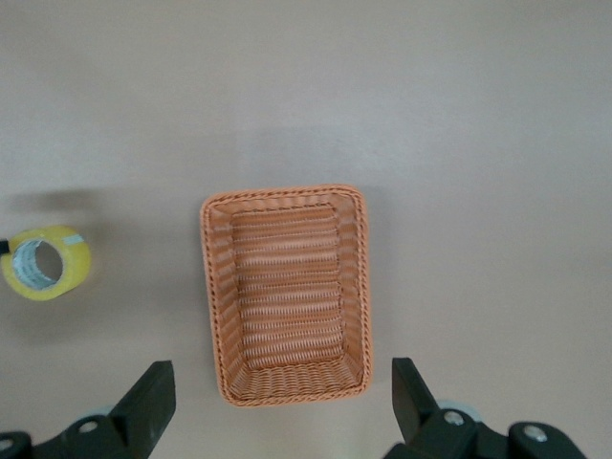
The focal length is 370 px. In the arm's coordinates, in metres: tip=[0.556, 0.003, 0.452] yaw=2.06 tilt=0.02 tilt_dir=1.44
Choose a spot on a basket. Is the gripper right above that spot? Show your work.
Basket: pixel (285, 249)
Going straight down, the gripper lands at: (295, 234)
Error right in the picture ~ -0.016 m
Error up in the picture ~ -0.024 m
Picture right, in the arm's axes = (cos(yaw), sin(yaw)) = (cos(2.06), sin(2.06)) = (-0.470, 0.883)
Picture up, in the arm's axes = (-sin(yaw), cos(yaw)) = (-0.883, -0.470)
Move = error right * picture right + error up * picture up = -0.016 * (-0.470, 0.883) + (-0.024) * (-0.883, -0.470) = (0.029, -0.003) m
Goal = tip + move = (0.556, 0.003) + (0.029, -0.003) = (0.585, 0.000) m
Distance to move = sqrt(0.029**2 + (-0.003)**2) = 0.029 m
Lined up (within 0.02 m)? 0.029 >= 0.02, so no
